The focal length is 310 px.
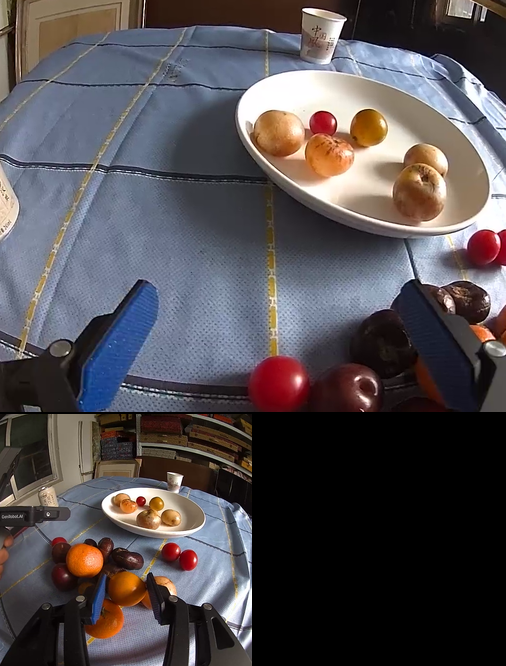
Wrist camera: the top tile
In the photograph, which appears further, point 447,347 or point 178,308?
point 178,308

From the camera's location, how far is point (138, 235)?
0.692ft

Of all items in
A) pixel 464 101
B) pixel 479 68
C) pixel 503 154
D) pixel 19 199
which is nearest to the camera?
pixel 19 199

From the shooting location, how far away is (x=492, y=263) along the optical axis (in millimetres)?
214

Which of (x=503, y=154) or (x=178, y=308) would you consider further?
(x=503, y=154)

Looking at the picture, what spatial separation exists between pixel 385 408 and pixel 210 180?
0.207m

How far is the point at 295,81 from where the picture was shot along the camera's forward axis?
1.100 feet

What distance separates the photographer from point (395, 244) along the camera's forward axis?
0.728 ft

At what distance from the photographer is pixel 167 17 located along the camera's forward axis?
107.1 centimetres

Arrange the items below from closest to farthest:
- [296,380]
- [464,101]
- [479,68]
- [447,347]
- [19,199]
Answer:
1. [447,347]
2. [296,380]
3. [19,199]
4. [464,101]
5. [479,68]

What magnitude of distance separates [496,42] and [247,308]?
5.409 ft

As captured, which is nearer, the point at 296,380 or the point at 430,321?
the point at 430,321

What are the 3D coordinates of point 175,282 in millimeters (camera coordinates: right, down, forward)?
(-49, 48, 190)

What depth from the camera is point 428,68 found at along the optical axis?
0.541 metres

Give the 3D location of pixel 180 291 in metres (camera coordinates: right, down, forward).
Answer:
(-0.045, 0.053, 0.185)

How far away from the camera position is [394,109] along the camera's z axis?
0.344 meters

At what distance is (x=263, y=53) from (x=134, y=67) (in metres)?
0.211

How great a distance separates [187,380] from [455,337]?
13.5cm

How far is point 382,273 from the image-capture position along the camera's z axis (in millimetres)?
203

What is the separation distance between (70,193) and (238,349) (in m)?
0.182

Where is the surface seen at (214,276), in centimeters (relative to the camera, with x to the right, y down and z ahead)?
(-2.5, 4.5, 19.5)

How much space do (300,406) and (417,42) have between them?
1403mm

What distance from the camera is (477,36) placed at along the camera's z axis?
1005mm
